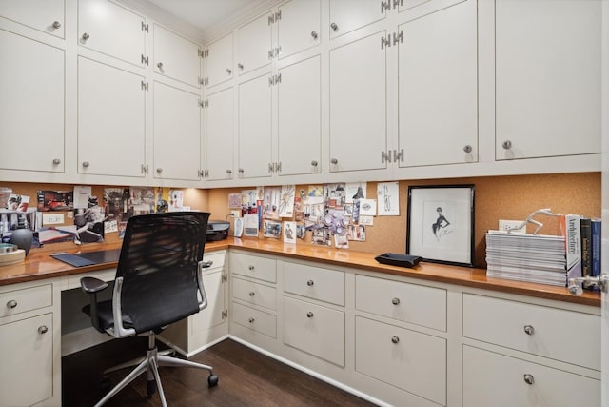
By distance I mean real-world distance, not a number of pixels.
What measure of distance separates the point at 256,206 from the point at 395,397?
1907 millimetres

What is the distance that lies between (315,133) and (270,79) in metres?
0.69

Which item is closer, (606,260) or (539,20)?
(606,260)

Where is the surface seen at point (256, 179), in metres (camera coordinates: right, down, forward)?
(-0.43, -0.21, 2.56)

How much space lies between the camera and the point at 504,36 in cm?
146

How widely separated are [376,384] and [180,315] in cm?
124

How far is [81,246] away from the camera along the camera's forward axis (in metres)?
2.36

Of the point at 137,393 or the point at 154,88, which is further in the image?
the point at 154,88

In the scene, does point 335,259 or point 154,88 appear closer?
point 335,259

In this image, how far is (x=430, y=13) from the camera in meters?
1.68

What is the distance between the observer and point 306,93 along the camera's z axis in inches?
87.7

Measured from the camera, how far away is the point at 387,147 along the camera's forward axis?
185 cm

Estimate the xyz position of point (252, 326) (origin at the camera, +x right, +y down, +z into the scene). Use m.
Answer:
(-0.43, 1.01, 2.37)

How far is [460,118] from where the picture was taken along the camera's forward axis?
1603 millimetres

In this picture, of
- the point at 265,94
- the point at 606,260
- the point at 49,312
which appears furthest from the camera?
the point at 265,94

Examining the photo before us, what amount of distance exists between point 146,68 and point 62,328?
2217mm

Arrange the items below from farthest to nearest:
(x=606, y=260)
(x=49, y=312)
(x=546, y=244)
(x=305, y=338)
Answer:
1. (x=305, y=338)
2. (x=49, y=312)
3. (x=546, y=244)
4. (x=606, y=260)

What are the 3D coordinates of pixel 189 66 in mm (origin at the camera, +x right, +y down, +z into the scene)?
(-1126, -1345, 2838)

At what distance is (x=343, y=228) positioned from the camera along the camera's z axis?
7.58 feet

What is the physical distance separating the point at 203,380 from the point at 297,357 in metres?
0.66

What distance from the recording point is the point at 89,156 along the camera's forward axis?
2.16m

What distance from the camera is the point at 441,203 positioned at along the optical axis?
1.85 metres

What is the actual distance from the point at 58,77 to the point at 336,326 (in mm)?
2529
